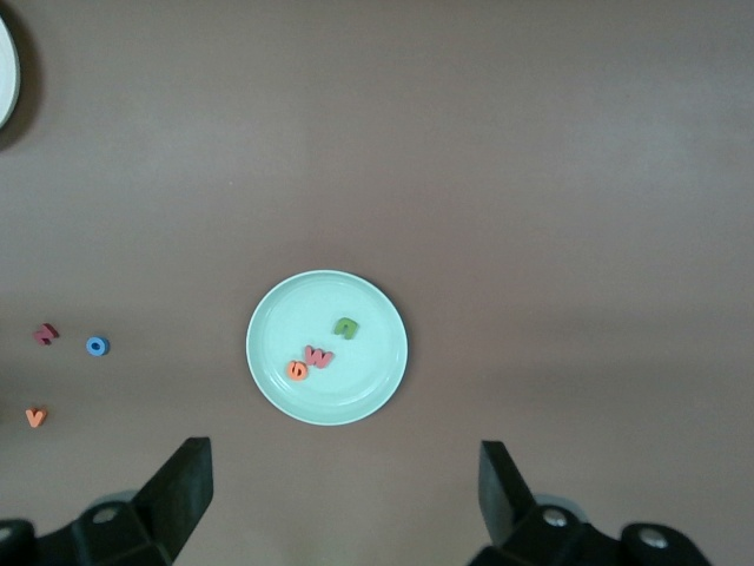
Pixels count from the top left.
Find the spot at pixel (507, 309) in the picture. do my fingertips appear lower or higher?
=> Lower.
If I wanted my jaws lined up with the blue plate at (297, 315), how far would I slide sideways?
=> Left: 8.9 cm.
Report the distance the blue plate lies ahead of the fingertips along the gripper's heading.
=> Approx. 41.1 cm.
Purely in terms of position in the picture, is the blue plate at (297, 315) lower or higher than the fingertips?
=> Higher.
